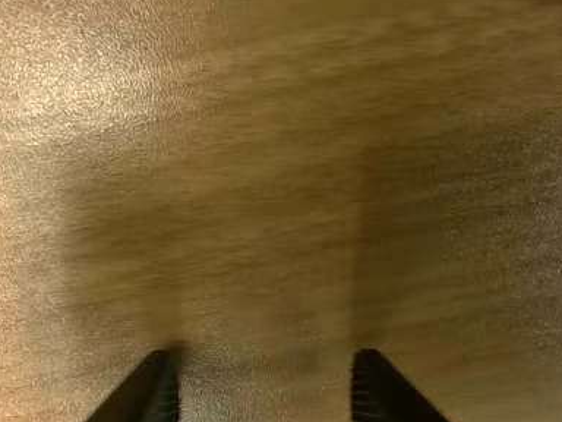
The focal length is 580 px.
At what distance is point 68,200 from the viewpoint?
0.086 meters

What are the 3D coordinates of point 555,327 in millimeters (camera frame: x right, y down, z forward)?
(49, 21, 105)

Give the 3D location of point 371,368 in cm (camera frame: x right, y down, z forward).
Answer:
(1.2, 2.1, 8.0)

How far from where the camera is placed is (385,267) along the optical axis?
0.097 m

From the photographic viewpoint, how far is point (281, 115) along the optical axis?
8.5cm

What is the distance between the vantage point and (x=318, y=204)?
91mm

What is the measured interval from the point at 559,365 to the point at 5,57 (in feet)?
0.352

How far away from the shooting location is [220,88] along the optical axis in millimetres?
82

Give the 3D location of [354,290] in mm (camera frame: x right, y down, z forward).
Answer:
(12, 13, 98)

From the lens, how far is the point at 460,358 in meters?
0.105

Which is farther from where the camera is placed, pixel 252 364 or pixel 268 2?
pixel 252 364

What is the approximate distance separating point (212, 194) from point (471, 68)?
0.044 meters

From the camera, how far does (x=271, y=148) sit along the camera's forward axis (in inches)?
3.42

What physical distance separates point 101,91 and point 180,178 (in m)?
0.017

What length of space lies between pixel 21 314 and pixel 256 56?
0.183 ft

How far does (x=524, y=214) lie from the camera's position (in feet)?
0.316

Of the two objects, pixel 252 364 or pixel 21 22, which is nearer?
pixel 21 22

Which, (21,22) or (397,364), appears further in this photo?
(397,364)

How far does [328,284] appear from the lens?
97 mm

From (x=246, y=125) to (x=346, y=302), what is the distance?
0.035 m

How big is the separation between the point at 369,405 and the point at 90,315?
46 mm
